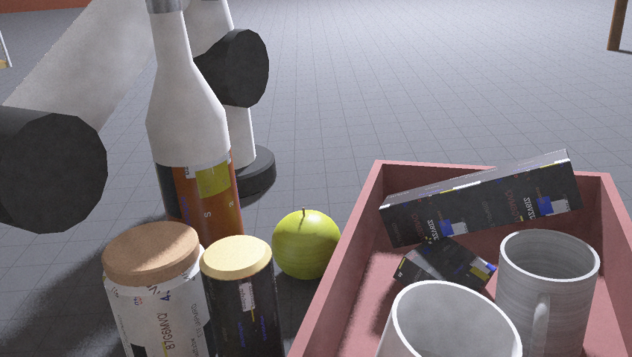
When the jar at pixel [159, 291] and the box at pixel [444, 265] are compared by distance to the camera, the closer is the jar.
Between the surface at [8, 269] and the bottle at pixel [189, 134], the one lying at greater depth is the surface at [8, 269].
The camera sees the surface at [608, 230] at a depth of 0.517 m.
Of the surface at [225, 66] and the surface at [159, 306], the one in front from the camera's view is the surface at [159, 306].
